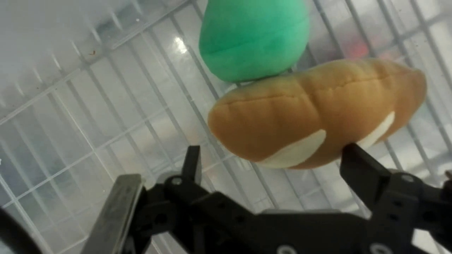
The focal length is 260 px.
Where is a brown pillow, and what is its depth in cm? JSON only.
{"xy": [300, 113], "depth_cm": 13.9}
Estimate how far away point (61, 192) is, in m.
0.22
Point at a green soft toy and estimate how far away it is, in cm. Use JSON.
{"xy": [254, 39], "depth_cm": 14.3}
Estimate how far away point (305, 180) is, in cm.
20.9
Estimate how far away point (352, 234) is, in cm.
8.7
